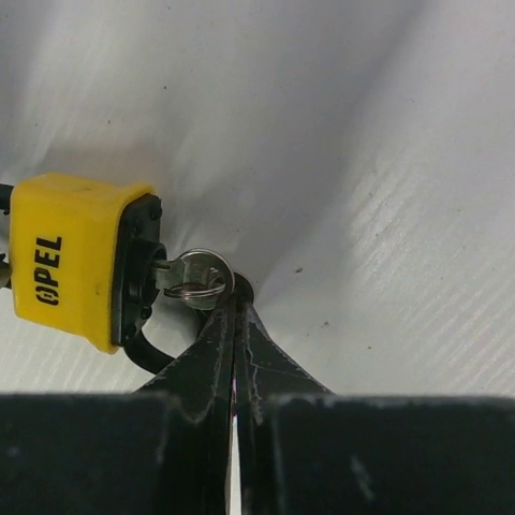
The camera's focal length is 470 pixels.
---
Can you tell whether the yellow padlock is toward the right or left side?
Left.
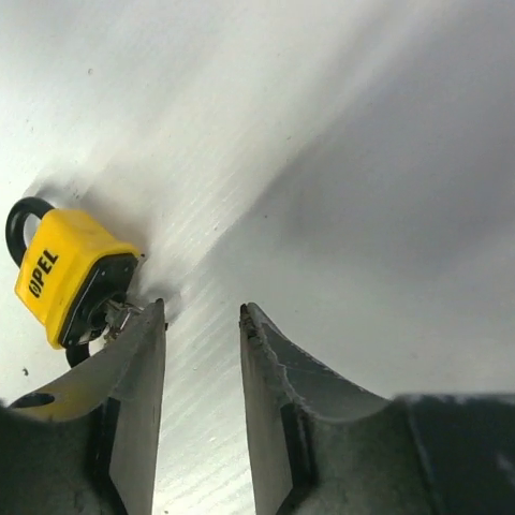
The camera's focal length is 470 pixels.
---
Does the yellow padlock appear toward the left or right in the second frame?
Left.
